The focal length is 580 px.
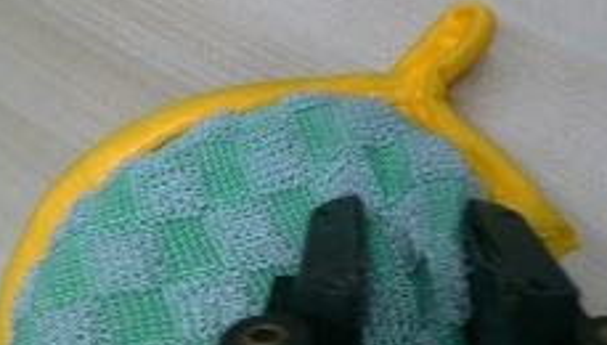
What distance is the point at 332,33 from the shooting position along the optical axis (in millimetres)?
148

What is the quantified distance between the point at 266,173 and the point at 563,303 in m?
0.049

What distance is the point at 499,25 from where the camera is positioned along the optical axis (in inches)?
5.50

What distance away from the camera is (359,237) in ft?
0.258

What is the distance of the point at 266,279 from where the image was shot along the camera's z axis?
8.5 cm

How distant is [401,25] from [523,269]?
3.49 inches

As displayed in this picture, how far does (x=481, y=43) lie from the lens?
0.132m

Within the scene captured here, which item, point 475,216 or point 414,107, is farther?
point 414,107

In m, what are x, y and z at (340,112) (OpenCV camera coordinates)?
(0.007, -0.010, 0.097)

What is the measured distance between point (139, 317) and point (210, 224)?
0.80 inches

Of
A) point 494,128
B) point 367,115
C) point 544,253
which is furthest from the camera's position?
point 494,128

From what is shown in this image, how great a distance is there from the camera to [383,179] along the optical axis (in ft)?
0.290

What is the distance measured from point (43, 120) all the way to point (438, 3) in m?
0.105

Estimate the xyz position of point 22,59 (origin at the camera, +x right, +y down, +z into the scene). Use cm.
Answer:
(-7.4, -3.0, 16.4)

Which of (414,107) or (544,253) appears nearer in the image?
(544,253)

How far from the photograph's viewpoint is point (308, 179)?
9.0cm

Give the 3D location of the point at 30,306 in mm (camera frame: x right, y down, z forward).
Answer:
(-45, 23, 100)

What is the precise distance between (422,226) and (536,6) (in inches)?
3.27

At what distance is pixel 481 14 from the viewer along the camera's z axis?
0.133 metres

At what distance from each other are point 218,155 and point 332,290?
0.125ft

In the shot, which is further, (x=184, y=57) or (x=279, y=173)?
(x=184, y=57)

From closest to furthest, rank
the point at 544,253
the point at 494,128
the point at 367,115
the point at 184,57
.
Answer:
the point at 544,253
the point at 367,115
the point at 494,128
the point at 184,57

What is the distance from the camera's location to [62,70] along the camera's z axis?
6.31 inches
